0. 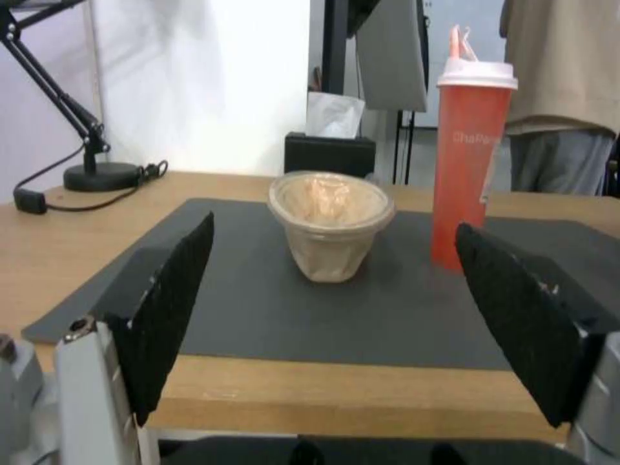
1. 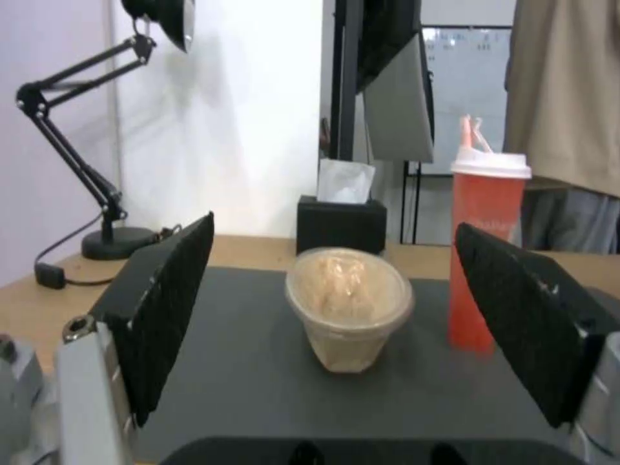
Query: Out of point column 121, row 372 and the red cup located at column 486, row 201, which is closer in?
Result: point column 121, row 372
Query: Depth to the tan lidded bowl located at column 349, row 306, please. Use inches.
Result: 16.6
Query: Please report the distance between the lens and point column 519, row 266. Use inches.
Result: 3.5
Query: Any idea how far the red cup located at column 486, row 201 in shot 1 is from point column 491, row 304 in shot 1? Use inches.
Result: 11.5
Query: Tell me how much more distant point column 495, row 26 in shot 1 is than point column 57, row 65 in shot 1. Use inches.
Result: 66.8
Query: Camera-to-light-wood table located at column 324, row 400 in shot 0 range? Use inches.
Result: 8.8
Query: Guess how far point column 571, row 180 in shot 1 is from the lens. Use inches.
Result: 38.3
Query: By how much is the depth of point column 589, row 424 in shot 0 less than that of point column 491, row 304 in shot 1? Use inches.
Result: 1.2
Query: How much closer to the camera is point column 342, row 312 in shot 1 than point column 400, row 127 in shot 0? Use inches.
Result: 88.8
